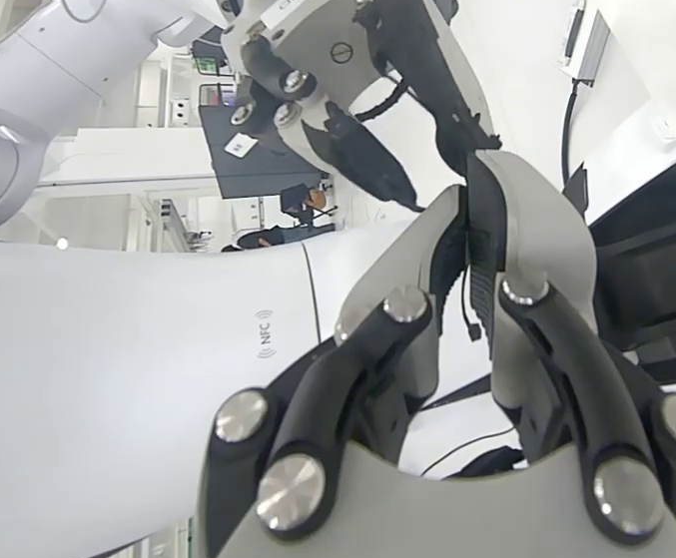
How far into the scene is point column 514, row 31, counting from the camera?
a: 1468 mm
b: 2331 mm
a
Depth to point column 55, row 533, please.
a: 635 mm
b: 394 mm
b
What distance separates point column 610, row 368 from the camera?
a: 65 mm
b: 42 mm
a
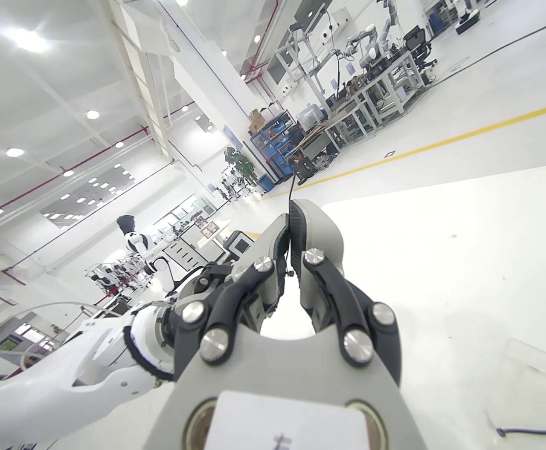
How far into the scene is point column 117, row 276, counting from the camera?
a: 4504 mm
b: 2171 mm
a
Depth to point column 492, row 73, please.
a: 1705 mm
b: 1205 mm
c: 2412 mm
c
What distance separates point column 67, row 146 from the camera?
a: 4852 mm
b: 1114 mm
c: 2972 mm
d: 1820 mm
a
